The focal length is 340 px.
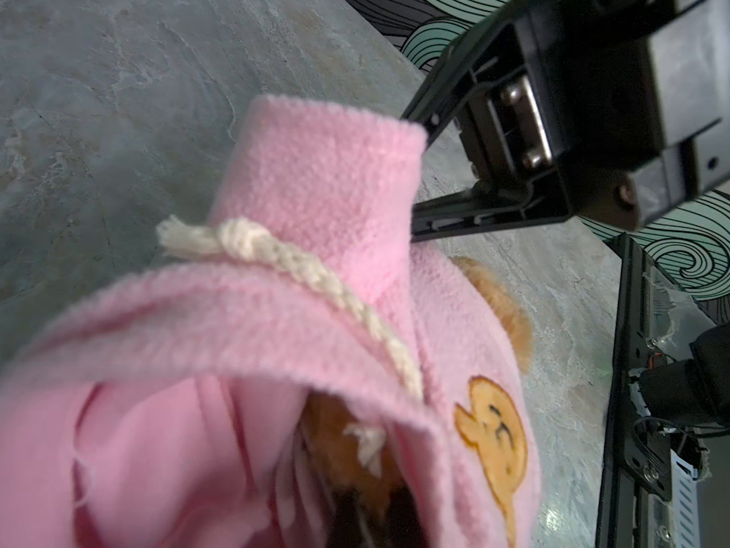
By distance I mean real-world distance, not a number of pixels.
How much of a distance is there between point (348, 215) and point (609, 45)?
81 mm

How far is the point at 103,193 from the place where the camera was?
0.875ft

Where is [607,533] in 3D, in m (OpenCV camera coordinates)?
(0.227, 0.226, 0.312)

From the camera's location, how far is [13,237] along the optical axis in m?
0.23

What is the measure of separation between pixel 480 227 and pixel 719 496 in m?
0.53

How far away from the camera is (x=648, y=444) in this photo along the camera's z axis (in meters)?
0.37

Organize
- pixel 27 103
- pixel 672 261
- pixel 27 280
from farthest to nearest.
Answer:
pixel 672 261 → pixel 27 103 → pixel 27 280

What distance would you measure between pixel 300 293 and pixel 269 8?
1.777 feet

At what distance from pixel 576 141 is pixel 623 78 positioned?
0.079 ft

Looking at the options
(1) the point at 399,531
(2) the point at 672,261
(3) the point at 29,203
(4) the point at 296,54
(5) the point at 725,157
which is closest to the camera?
(1) the point at 399,531

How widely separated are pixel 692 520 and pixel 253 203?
54.0cm

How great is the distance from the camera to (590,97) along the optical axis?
0.327 ft

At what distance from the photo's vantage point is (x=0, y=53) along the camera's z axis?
28.5cm

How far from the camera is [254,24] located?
44.3 cm

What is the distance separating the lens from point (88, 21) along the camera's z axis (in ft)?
1.11

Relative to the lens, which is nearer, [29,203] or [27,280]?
[27,280]

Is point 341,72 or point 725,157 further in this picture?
point 341,72

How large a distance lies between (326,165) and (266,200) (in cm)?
1.4

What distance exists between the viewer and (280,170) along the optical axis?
0.07 m

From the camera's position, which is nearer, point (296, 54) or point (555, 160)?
point (555, 160)

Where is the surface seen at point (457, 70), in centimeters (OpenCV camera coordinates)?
(2.8, -5.8, 10.7)

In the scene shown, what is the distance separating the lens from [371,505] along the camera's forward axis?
71 mm

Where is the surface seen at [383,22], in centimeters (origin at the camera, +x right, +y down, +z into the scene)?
(3.4, -41.9, 62.6)
